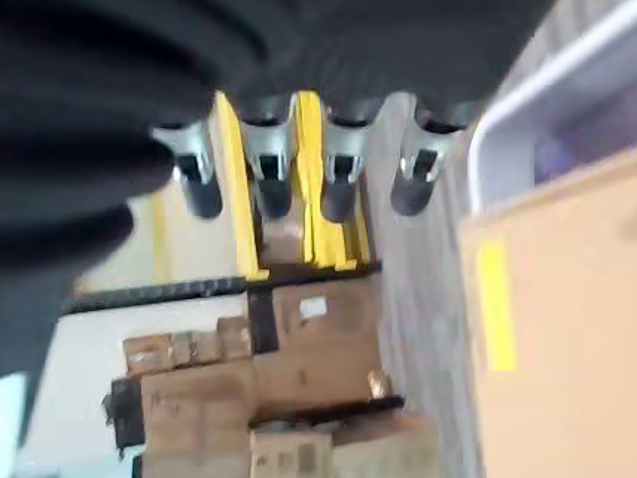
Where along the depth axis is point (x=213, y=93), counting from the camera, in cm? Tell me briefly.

The distance from the camera to point (x=213, y=93) is 7.4cm.

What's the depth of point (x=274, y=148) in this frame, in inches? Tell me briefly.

Point (x=274, y=148) has a depth from the camera of 6.6in.

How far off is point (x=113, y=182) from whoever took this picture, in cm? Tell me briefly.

The distance between the lens and point (x=113, y=182) is 6.2cm.

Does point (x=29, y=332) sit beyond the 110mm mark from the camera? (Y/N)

N

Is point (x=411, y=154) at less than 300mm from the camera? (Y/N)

Y

